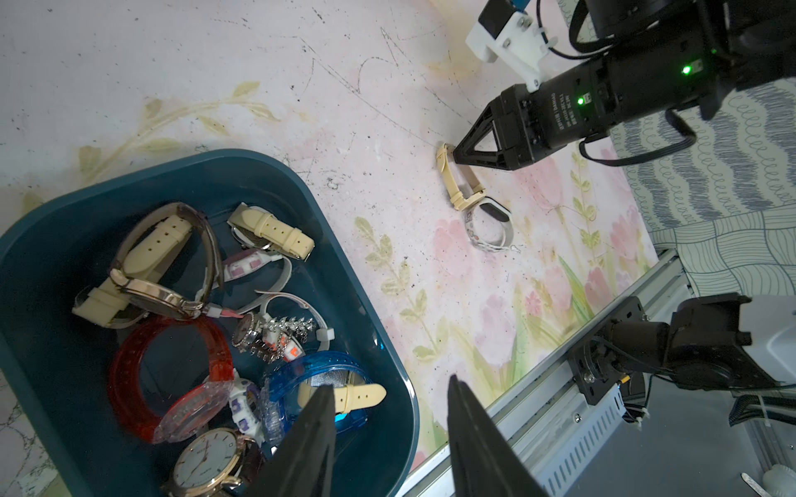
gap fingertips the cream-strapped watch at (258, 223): 6.4 in.
